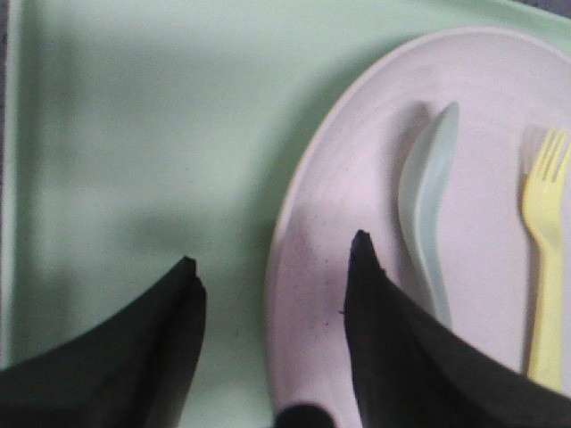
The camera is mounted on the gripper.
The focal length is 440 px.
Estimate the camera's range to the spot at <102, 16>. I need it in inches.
about 5 inches
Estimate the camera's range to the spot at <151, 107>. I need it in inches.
about 6 inches
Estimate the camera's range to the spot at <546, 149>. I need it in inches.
about 8 inches
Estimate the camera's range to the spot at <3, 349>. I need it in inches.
about 4 inches
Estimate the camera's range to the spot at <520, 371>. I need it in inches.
about 8 inches
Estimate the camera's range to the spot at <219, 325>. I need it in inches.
about 6 inches
